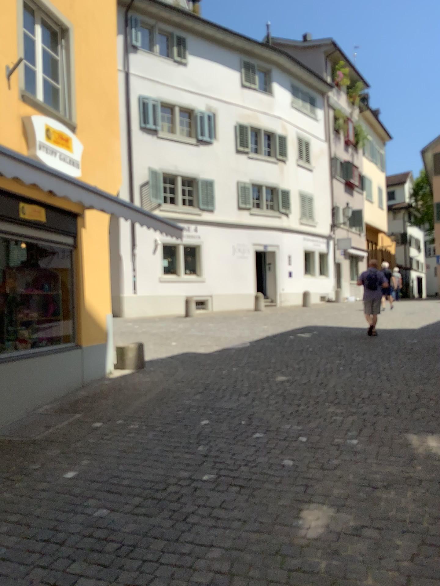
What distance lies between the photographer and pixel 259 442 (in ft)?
14.4

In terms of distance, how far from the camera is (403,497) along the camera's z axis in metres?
3.22

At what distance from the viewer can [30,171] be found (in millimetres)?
3422

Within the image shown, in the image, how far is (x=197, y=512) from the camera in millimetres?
3150

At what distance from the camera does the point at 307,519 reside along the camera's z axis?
300cm

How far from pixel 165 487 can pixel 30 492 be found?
40.0 inches

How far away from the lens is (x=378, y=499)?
3.21 metres

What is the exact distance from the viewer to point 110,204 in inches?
177

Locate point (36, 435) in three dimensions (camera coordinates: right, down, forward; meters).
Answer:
(-1.91, 1.49, 5.00)

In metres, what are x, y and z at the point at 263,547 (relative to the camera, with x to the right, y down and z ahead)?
(0.24, 1.45, 2.72)

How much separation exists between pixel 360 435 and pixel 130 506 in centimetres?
223

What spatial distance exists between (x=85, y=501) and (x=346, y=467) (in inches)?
77.6

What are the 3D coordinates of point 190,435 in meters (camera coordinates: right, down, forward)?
(-0.30, 1.39, 4.67)

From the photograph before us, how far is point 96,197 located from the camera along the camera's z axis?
433 centimetres

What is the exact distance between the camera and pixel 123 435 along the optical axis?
4805 millimetres
